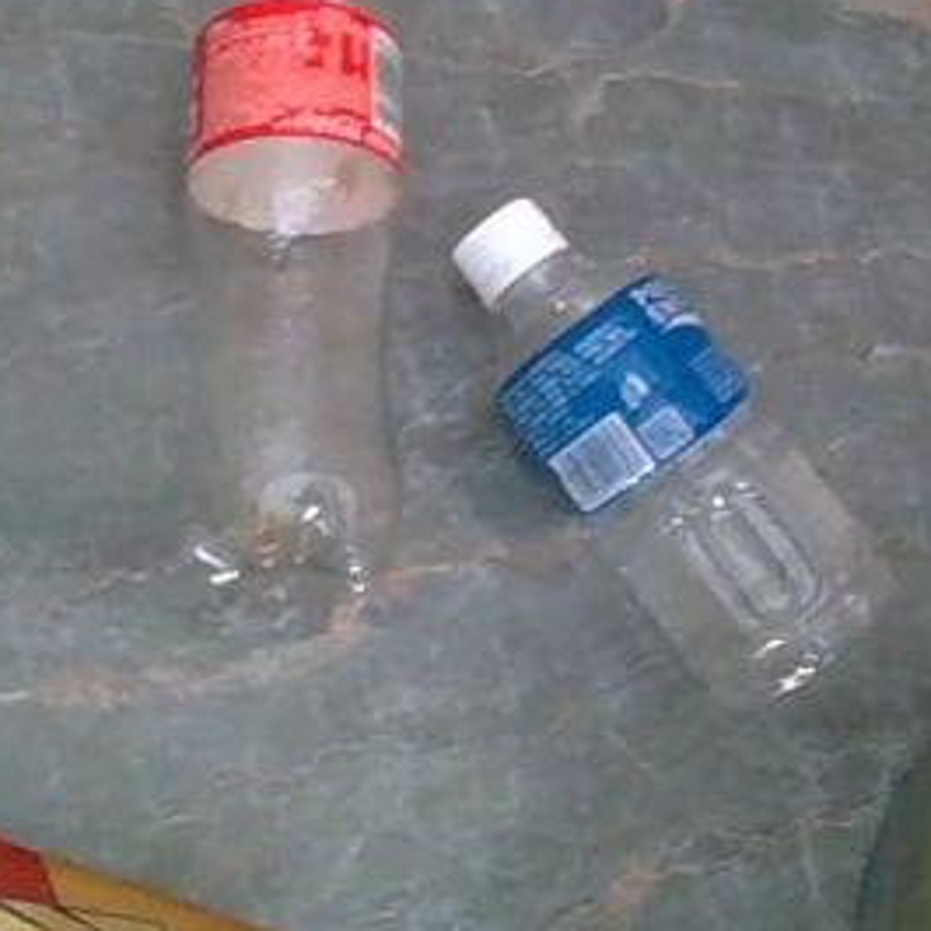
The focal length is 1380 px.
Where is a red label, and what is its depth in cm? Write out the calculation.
Pixel: (285, 64)
Edges: (195, 77), (401, 81)
Span in pixels = sqrt((401 - 195)^2 + (81 - 77)^2) = 206 px
Real span: about 5.9 cm
Distance = focal length * real span / span in pixels = 1380 * 5.9 / 206 = 39.5 cm
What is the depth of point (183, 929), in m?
0.305
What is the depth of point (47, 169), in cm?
41.2
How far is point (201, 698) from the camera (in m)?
0.374
